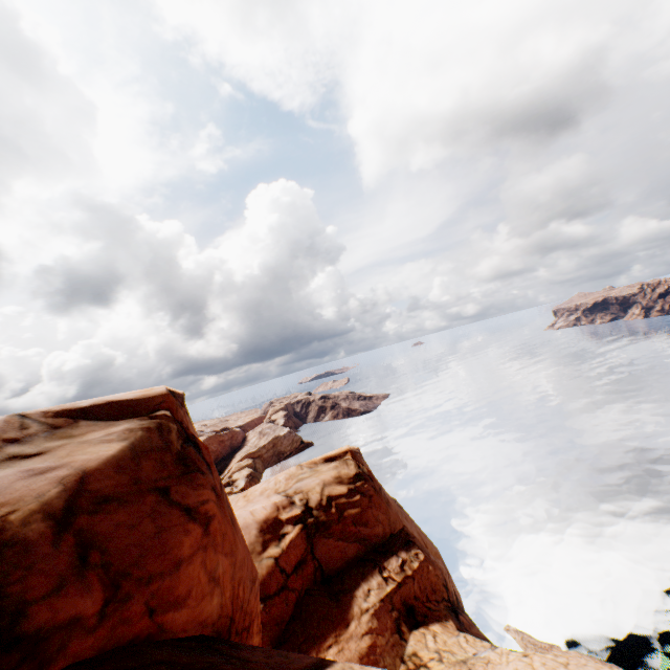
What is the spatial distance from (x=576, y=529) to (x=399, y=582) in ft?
108

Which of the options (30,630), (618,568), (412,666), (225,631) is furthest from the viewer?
(618,568)

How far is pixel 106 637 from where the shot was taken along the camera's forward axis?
15.9 ft

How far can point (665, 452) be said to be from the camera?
157 feet

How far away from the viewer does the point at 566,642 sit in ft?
88.0

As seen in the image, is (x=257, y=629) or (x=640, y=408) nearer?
(x=257, y=629)

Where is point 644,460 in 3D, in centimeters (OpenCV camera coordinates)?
(4386, 1774, 4750)

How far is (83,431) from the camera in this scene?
7.48 m

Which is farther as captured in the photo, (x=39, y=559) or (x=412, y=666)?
(x=412, y=666)

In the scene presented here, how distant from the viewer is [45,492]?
5648mm

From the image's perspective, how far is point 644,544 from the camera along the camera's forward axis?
3372cm

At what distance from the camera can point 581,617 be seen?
2842 centimetres

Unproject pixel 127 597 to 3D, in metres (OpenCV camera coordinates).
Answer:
(-3.21, 4.05, 5.17)

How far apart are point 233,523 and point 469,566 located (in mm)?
39743

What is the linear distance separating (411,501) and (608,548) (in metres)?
25.5

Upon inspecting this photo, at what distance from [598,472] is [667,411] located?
25200 millimetres

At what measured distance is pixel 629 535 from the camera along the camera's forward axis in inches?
1391

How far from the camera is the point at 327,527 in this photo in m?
19.7

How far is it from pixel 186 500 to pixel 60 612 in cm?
262

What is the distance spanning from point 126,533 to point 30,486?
178cm

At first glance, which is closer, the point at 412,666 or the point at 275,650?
the point at 275,650

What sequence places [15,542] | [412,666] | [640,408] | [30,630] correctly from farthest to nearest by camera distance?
[640,408]
[412,666]
[15,542]
[30,630]

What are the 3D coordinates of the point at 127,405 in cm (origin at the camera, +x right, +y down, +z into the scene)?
(-545, 185, 878)
